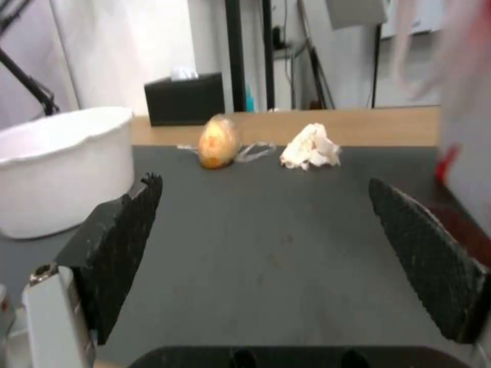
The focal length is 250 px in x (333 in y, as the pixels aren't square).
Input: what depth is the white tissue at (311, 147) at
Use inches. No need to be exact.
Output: That's 17 inches.
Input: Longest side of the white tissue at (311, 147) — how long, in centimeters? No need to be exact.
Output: Roughly 8 centimeters.
